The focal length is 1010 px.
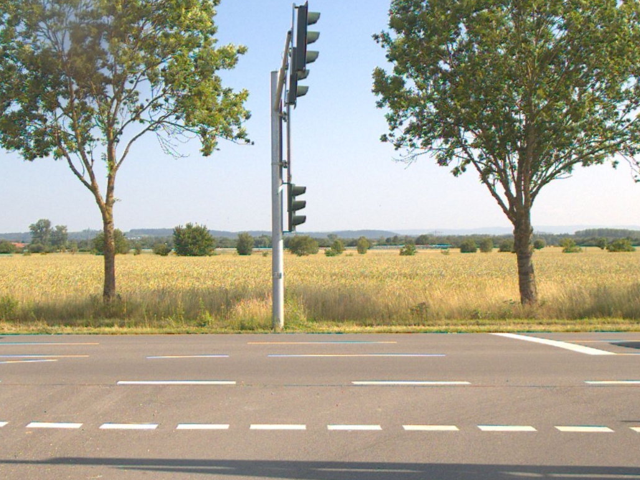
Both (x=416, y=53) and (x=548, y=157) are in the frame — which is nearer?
(x=548, y=157)

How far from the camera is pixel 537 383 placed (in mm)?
12779

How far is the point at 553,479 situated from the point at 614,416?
3268 mm

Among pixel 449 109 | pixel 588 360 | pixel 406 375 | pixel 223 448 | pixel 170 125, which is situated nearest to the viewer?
pixel 223 448

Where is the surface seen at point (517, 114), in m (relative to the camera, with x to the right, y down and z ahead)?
(6.68, -4.05, 34.58)

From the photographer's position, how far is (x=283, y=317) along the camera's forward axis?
2509 cm

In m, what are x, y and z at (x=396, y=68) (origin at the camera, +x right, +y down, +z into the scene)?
(2.81, -6.04, 37.33)

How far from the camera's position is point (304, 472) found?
720cm

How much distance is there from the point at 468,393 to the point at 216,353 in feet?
21.5

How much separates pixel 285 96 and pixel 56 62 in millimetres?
15041

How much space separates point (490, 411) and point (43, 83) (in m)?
29.0

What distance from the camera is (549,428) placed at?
9.26 meters

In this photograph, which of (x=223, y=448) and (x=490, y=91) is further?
(x=490, y=91)

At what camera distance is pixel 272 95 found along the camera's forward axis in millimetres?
24958

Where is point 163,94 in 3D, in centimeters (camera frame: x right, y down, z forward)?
(-491, -435, 3139)

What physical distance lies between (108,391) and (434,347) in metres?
8.33

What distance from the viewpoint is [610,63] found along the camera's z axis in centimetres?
3675

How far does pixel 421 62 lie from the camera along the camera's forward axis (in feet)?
109

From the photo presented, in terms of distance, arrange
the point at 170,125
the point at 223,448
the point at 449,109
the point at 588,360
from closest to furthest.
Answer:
the point at 223,448, the point at 588,360, the point at 170,125, the point at 449,109

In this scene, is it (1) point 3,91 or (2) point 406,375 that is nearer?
(2) point 406,375

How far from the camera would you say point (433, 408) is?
10494 millimetres

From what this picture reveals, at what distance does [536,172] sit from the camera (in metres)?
34.0

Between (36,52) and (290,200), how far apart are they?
1317 cm
